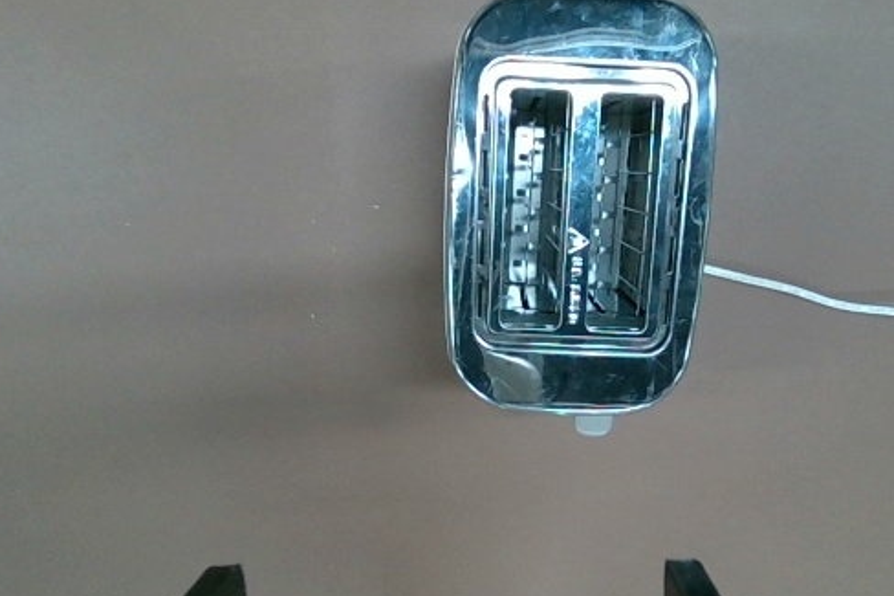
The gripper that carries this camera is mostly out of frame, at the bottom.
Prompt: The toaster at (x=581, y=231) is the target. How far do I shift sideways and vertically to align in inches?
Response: 2.3 inches right and 3.1 inches up.

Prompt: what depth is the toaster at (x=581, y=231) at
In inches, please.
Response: That's 16.4 inches.

